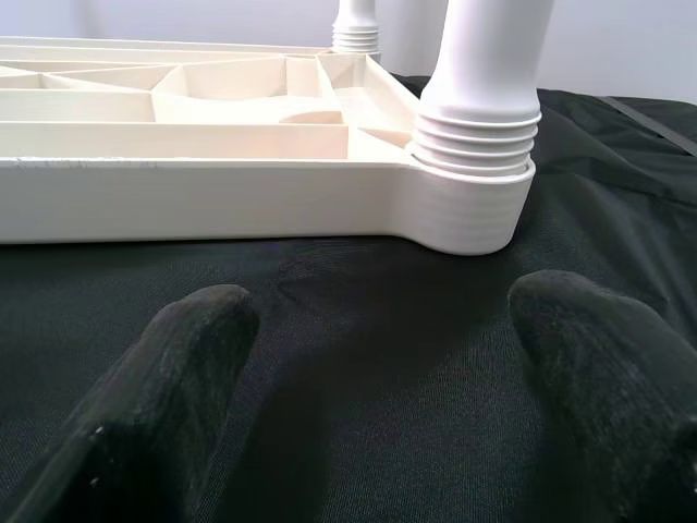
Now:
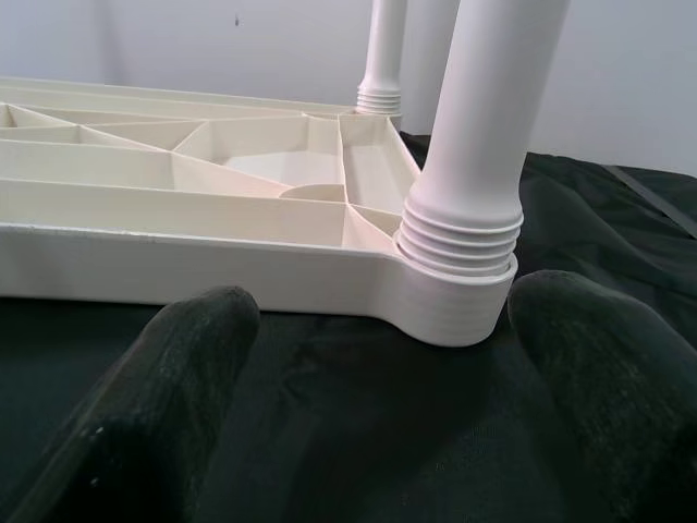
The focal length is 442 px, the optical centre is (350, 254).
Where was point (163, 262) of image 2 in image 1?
[168, 187]
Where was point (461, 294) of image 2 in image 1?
[483, 196]
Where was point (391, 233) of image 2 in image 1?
[402, 146]
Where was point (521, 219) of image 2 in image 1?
[538, 115]
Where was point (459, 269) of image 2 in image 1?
[480, 169]
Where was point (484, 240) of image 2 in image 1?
[504, 135]
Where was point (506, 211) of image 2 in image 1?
[526, 105]
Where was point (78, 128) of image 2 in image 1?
[41, 75]
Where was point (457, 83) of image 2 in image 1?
out of view
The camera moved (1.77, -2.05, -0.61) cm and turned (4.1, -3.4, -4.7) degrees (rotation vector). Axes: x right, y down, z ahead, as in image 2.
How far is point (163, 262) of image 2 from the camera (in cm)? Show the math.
In image 1: (168, 187)
Lens distortion: small
With the camera's turn undone = (168, 187) rotated by (-4.1, 3.4, 4.7) degrees = (204, 207)
Disparity in y = 207 - 262 = -55 px
Pixels from centre = 207 - 254 = -47 px
Depth = (focal length * move down - pixels from centre * move ahead) / disparity = (442 * (-2.05) - (-47) * (-0.61)) / (-55) = (-906.1 - 28.67) / (-55) = -934.77 / (-55) = 17.0 cm
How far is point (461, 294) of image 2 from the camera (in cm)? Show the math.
In image 1: (483, 196)
Lens distortion: small
With the camera's turn undone = (483, 196) rotated by (-4.1, 3.4, 4.7) degrees = (514, 239)
Disparity in y = 239 - 294 = -55 px
Pixels from centre = 239 - 254 = -15 px
Depth = (focal length * move down - pixels from centre * move ahead) / disparity = (442 * (-2.05) - (-15) * (-0.61)) / (-55) = (-906.1 - 9.15) / (-55) = -915.25 / (-55) = 16.6 cm
